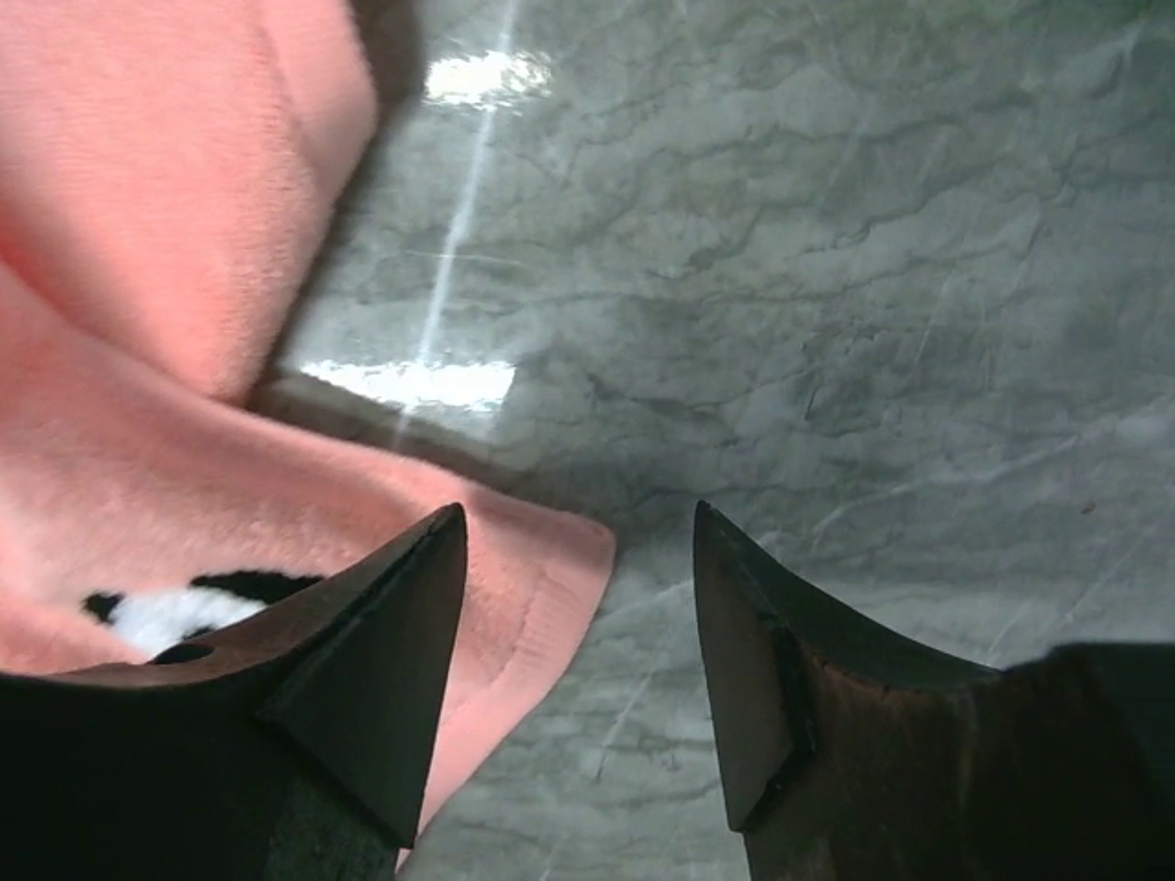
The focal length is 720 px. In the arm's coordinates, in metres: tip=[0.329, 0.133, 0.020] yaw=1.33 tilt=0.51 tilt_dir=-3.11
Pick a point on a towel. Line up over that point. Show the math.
Towel: at (180, 138)
Spot straight below the gripper: (585, 502)
Offset right in the picture ≈ -0.072 m
Offset up in the picture ≈ 0.076 m
Picture right, in the arm's axes = (cos(yaw), sin(yaw)) = (cos(1.33), sin(1.33)) = (0.238, 0.971)
Picture up, in the arm's axes = (-sin(yaw), cos(yaw)) = (-0.971, 0.238)
Move = offset right × picture right + offset up × picture up = -0.072 × (0.238, 0.971) + 0.076 × (-0.971, 0.238) = (-0.091, -0.052) m
Target = tip + move = (0.329, 0.133) + (-0.091, -0.052) = (0.238, 0.081) m
Length of the move = √((-0.091)² + (-0.052)²) = 0.105 m
Lined up before the move (within 0.02 m)? 0.105 ≥ 0.02, so no
